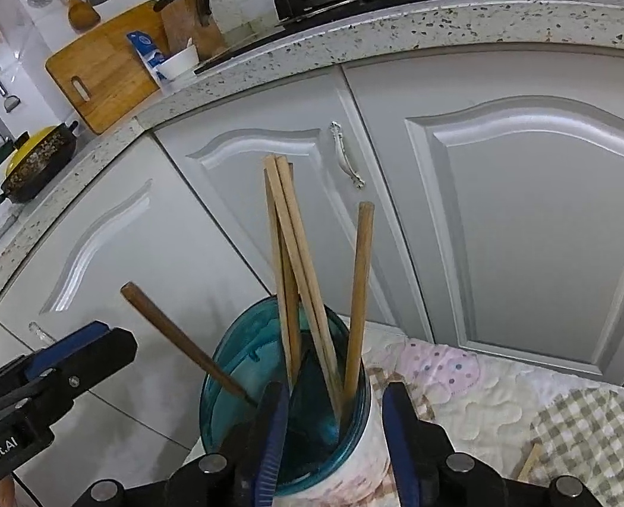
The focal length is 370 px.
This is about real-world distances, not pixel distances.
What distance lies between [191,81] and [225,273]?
18.60 inches

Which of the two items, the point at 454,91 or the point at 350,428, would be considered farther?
the point at 454,91

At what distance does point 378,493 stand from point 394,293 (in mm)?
481

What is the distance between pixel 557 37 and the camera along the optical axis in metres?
0.223

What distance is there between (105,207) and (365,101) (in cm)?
50.0

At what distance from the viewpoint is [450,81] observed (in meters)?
0.339

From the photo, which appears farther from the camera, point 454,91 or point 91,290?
point 91,290

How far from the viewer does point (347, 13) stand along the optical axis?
0.394m

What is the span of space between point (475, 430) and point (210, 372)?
0.210 meters

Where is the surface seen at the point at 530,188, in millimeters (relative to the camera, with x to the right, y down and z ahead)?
(258, -86, 379)

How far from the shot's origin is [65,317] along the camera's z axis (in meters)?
0.559

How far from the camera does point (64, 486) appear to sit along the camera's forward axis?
1.702 feet

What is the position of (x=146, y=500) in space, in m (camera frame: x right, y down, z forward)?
(-0.038, 0.053, 0.061)

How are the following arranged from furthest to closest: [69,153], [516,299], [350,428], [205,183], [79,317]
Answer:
[69,153], [205,183], [79,317], [516,299], [350,428]

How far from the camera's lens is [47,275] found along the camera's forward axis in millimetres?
527

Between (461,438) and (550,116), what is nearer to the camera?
(461,438)

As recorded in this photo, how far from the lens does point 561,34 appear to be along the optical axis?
0.717 ft

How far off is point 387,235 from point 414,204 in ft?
0.293

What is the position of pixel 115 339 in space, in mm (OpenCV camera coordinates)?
(-94, 38, 153)

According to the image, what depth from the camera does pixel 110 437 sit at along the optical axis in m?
0.624

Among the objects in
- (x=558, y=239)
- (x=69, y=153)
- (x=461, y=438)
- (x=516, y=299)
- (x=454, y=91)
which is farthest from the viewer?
(x=69, y=153)

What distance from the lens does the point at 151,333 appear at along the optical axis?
0.713 m

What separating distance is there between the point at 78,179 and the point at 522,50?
665 mm
